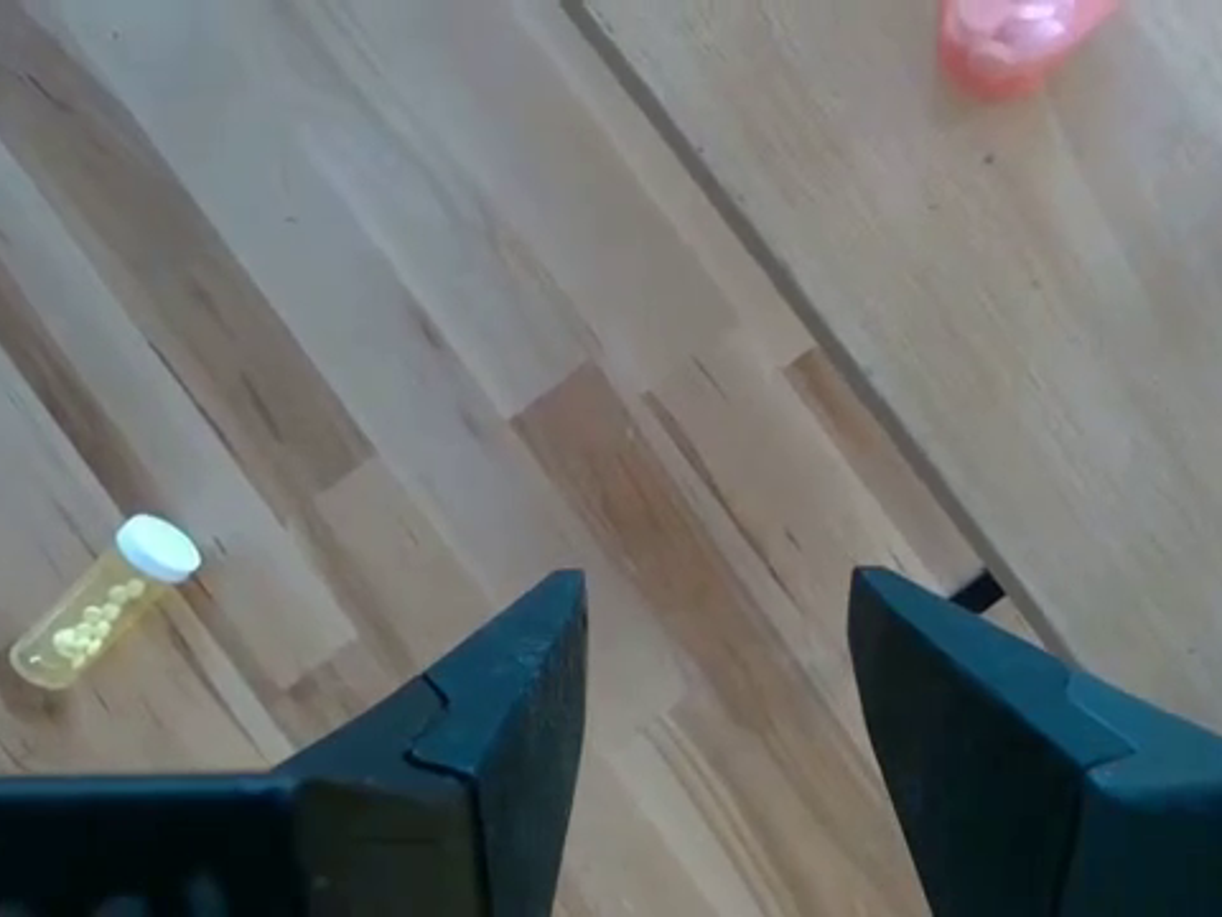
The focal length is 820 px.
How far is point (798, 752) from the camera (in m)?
0.297
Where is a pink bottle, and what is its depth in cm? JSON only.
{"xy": [1006, 39], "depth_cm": 14.6}
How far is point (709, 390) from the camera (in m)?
0.295
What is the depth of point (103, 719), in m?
0.289
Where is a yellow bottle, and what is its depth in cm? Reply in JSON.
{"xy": [154, 559], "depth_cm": 27.4}
